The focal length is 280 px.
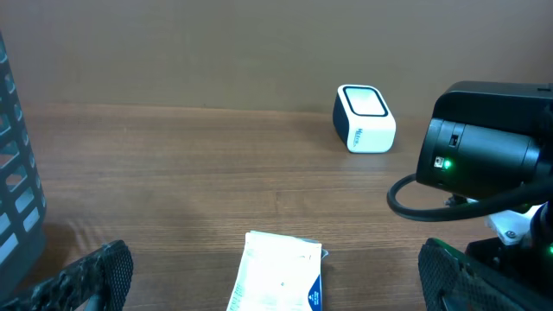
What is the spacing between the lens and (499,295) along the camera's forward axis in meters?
0.064

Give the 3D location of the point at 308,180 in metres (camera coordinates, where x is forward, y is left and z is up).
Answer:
(0.422, -0.047, -0.037)

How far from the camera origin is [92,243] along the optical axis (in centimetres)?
29.2

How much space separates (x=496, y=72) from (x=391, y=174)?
428 millimetres

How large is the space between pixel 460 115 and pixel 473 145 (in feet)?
0.060

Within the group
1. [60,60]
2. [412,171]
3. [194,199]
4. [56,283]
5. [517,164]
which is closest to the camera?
[56,283]

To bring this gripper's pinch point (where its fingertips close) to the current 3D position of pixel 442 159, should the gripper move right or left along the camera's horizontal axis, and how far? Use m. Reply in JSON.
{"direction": "right", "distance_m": 0.097}

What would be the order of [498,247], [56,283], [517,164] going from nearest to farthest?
[56,283]
[517,164]
[498,247]

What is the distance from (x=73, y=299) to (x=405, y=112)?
71.6cm

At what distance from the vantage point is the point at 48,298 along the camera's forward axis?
6.1 cm

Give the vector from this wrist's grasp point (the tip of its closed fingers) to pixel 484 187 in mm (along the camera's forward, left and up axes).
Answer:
(57, -114, 16)

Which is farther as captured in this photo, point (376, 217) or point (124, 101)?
point (124, 101)

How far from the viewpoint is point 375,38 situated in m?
0.567

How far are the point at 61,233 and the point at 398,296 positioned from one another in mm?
356

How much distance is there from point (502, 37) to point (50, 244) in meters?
0.853

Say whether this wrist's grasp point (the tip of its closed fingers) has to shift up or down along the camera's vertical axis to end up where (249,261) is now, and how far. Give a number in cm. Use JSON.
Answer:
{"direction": "down", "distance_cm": 6.3}

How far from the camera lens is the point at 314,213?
362 millimetres

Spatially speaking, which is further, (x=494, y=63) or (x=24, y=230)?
(x=494, y=63)

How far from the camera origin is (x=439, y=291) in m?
0.081

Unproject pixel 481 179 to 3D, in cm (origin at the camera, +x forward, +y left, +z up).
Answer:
(15.1, -11.1, -1.3)

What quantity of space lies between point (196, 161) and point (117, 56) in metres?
0.286

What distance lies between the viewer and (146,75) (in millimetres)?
559

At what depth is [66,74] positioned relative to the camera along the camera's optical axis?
1.777ft

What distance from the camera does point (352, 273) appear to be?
0.291m

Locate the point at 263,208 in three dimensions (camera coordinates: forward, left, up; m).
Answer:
(0.361, 0.018, -0.067)

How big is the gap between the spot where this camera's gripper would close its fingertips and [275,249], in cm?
18.5
